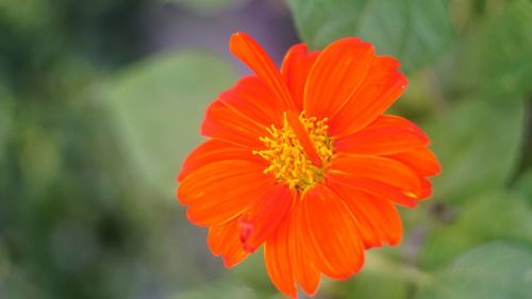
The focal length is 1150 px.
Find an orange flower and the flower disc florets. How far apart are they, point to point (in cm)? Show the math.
Orange flower: pixel (305, 163), depth ≈ 28.1 cm
Flower disc florets: pixel (295, 152), depth ≈ 28.3 cm
Gap across the image ≈ 0.4 cm
Depth gap = 28.3 - 28.1 = 0.2 cm
Distance = √(gap across the image² + depth gap²) = √(0.4² + 0.2²) = 0.4 cm
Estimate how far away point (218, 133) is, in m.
0.274
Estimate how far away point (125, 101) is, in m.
0.399
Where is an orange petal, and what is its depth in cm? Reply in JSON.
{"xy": [302, 253], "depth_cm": 26.2}
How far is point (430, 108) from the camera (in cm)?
38.9
